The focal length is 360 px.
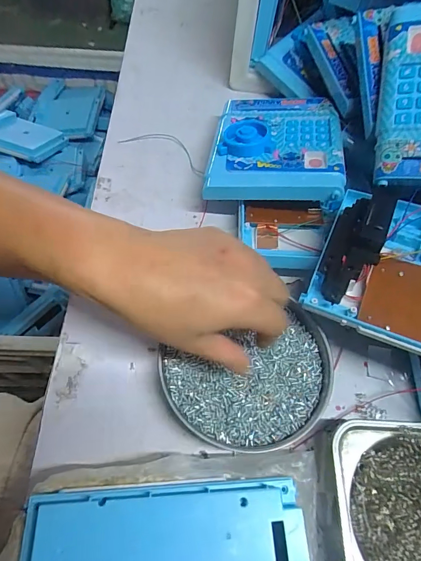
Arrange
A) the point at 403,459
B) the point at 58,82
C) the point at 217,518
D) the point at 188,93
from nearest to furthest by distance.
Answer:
the point at 217,518
the point at 403,459
the point at 188,93
the point at 58,82

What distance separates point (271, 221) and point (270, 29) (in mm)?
287

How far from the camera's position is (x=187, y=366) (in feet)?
0.980

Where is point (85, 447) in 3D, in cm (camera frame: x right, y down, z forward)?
(-9.4, 12.6, 27.4)

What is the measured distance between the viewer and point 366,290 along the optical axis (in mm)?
282

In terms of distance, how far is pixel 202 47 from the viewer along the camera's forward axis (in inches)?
21.59

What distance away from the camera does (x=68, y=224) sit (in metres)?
0.227

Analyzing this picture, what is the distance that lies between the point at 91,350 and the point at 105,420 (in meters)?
0.059

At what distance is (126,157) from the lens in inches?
16.65

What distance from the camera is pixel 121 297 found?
0.211 m

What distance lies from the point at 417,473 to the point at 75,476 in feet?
0.737

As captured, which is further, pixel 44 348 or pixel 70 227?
pixel 44 348

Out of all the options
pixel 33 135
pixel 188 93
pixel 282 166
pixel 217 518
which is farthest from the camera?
pixel 33 135

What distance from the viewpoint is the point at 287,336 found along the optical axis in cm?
31.3

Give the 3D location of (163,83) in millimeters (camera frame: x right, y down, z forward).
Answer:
(-65, -277, 510)

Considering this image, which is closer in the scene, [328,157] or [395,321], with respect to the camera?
[395,321]

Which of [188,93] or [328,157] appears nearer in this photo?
[328,157]

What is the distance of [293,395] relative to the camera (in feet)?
0.953

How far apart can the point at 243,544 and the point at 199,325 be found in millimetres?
124

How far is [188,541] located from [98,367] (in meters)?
0.149

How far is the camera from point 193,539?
0.204 m

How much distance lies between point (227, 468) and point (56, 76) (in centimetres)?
110.8

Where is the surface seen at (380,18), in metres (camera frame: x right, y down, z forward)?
(0.163, -0.252, 0.349)
